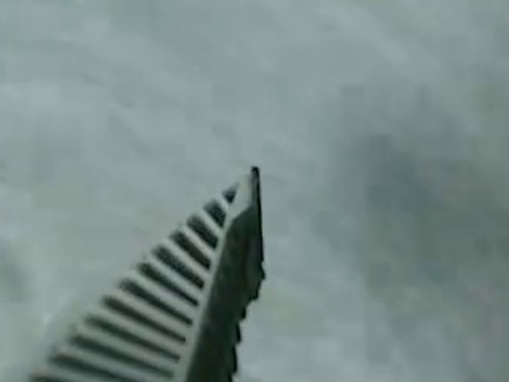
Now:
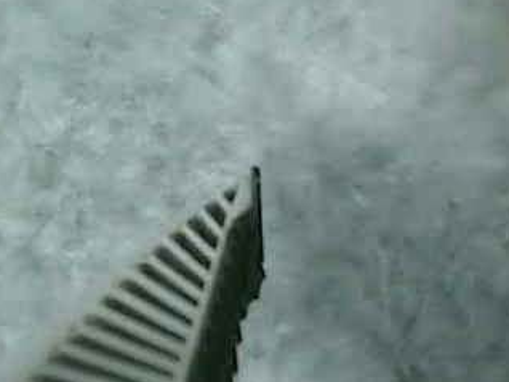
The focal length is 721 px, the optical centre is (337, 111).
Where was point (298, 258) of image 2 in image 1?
[447, 305]
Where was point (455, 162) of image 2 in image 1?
out of view
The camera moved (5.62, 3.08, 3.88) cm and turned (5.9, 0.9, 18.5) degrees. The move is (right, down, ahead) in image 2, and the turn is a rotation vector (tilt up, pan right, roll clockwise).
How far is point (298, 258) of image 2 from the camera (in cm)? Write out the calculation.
In image 1: (447, 305)
Lens distortion: small
Without the rotation = (447, 305) rotated by (-5.9, -0.9, -18.5) degrees = (508, 340)
Disparity in x = 508 - 298 = 210 px
Pixels from centre = 508 - 337 = 171 px
Depth = (focal length * move right - pixels from centre * move ahead) / disparity = (721 * 5.62 - 171 * 3.88) / 210 = (4052.02 - 663.48) / 210 = 3388.54 / 210 = 16.1 cm
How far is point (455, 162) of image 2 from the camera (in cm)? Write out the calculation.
In image 1: out of view, so can't triangulate
Estimated depth: about 16.9 cm
